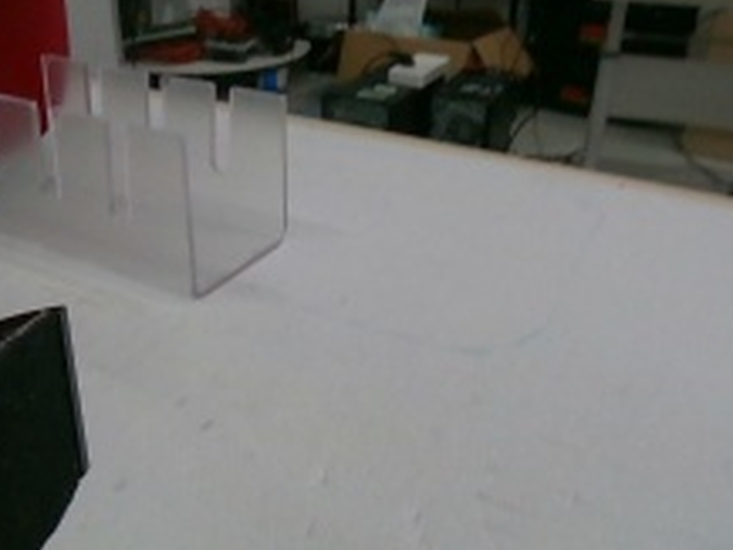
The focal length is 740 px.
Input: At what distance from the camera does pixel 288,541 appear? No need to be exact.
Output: 18 cm
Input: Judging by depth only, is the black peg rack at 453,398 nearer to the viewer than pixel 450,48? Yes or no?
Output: not in frame
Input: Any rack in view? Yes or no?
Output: yes
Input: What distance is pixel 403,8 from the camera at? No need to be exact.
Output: 280 cm
